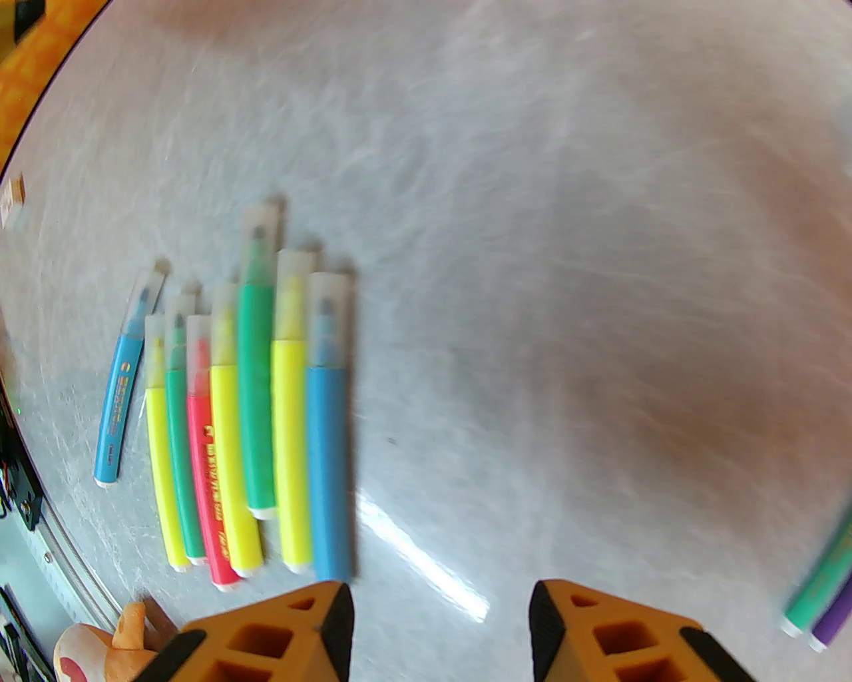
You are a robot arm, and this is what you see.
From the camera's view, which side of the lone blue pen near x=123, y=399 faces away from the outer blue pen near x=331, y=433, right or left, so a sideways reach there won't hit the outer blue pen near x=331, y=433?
left
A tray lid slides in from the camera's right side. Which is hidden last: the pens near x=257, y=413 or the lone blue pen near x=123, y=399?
the lone blue pen
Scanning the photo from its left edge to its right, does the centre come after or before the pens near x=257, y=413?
after
